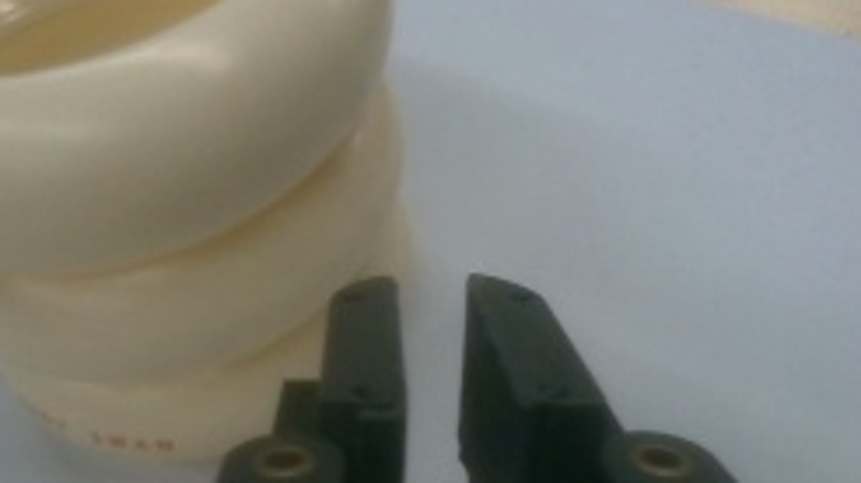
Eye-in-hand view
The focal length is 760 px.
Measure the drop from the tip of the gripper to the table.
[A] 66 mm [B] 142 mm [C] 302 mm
A

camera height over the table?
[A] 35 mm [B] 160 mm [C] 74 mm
B

